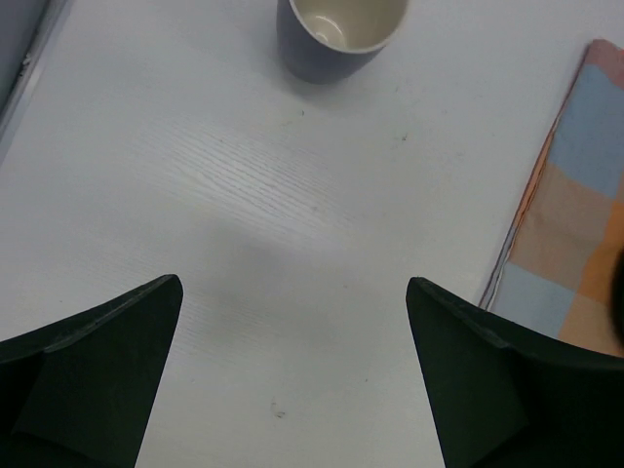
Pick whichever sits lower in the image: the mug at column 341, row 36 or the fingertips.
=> the fingertips
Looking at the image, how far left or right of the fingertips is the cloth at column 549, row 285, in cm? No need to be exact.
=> 25 right
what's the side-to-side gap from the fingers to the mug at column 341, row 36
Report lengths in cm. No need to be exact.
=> 3 right
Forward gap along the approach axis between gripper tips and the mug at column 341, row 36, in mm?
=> 265
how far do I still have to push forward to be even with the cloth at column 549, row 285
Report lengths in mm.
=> 128
